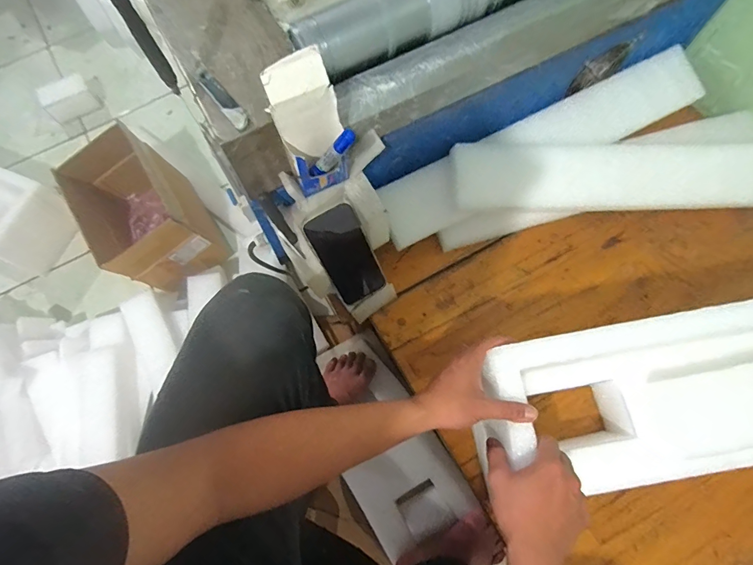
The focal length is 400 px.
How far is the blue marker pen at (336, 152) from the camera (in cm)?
47.5
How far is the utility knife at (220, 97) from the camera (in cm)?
45.2
